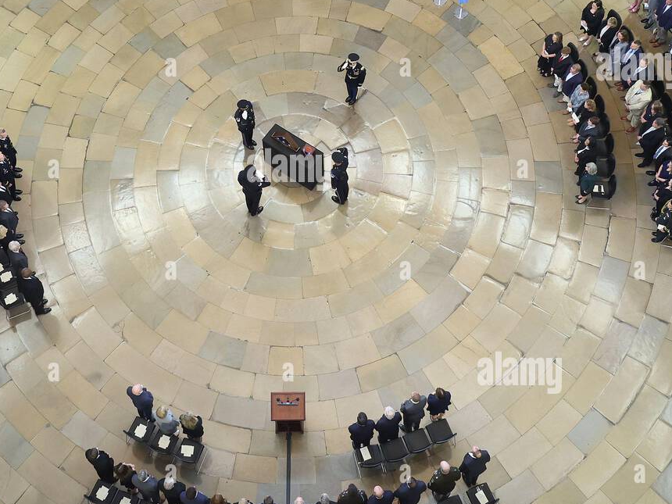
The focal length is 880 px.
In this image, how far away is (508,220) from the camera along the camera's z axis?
2276 cm

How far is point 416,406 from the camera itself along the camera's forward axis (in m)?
18.9

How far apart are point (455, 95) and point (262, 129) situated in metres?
5.53

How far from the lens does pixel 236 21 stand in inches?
1016

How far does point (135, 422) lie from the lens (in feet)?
62.4

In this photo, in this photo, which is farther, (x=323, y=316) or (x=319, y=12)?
(x=319, y=12)

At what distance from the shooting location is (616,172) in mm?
23269

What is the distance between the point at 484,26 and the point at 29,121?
13.4m

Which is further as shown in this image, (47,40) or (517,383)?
(47,40)

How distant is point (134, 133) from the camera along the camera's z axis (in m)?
23.8

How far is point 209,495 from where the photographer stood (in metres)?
19.1

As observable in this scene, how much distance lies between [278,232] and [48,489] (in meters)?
8.17

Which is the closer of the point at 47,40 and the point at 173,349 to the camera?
the point at 173,349

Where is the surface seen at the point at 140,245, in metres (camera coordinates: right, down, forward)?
(-5.01, -0.16, 22.25)

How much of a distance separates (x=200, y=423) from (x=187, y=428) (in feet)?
0.96

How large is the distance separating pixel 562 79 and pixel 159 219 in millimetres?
11422

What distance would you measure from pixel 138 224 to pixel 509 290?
31.3 ft

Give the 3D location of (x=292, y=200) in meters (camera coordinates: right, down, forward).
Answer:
(-1.14, -1.35, 22.92)

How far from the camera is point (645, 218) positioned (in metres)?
22.6

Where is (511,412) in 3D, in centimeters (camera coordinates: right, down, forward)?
(391, 358, 2006)

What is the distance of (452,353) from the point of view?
2086 centimetres
